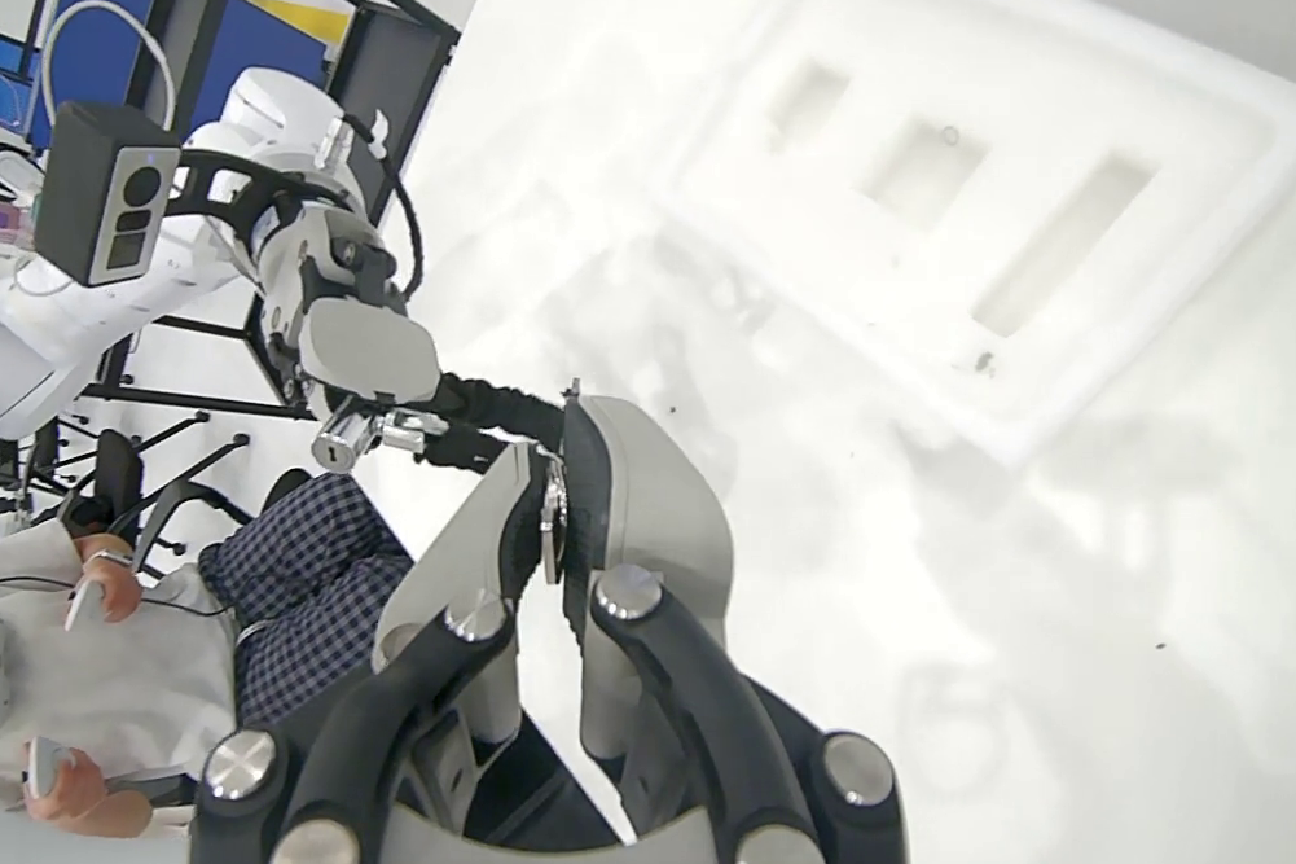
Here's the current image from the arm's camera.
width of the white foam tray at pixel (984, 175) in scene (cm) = 21.0
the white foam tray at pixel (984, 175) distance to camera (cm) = 32.7
